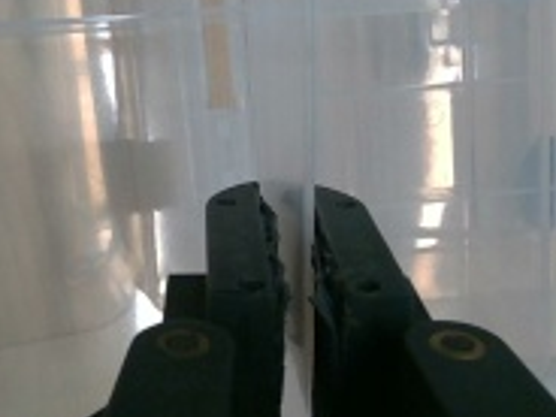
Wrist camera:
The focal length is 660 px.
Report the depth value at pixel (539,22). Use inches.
Close to 12.9 in.
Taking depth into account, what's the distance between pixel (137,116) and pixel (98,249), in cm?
Best guess: 5.9 cm.
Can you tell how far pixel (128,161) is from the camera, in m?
Somewhere near 0.274 m.
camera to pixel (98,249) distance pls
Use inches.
Estimated at 10.8 in.
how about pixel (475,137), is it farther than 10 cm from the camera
Yes.
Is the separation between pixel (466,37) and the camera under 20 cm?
No.
